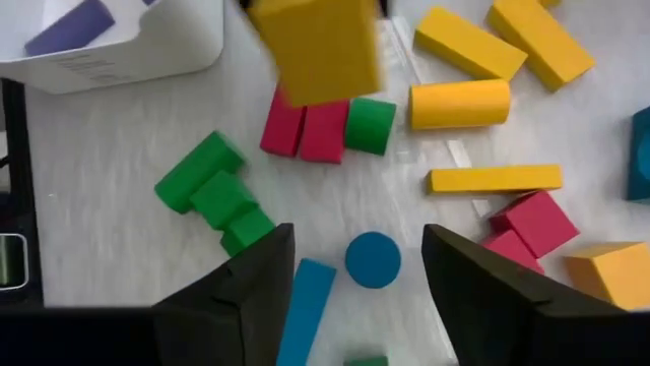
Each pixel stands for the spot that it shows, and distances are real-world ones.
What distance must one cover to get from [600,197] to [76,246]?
0.391 meters

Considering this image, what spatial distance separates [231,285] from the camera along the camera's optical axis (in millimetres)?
66

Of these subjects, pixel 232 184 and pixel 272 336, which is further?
pixel 232 184

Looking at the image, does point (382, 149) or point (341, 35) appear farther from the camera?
point (382, 149)

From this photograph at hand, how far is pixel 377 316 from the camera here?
0.224m

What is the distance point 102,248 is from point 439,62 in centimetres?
30.2

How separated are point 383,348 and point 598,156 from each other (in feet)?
0.638

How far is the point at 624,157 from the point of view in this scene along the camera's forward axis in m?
0.218

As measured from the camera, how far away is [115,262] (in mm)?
259

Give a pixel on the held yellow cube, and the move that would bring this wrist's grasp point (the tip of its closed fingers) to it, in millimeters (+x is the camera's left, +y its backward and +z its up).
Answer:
(316,46), offset (13, 21, 55)

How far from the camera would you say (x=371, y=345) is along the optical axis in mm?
221

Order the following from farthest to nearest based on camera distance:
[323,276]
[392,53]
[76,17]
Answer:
[76,17]
[392,53]
[323,276]

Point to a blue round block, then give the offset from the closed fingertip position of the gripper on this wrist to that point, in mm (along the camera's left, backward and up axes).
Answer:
[373,258], offset (-15, -63, -21)

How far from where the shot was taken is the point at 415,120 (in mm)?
220

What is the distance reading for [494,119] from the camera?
0.704 ft

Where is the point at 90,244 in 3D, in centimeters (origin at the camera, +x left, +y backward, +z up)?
(18.9, -26.5, -5.0)

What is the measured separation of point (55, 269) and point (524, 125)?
379mm

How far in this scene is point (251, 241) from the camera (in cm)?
22.7

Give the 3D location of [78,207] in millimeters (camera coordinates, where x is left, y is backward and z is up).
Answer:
(205, -273, -21)
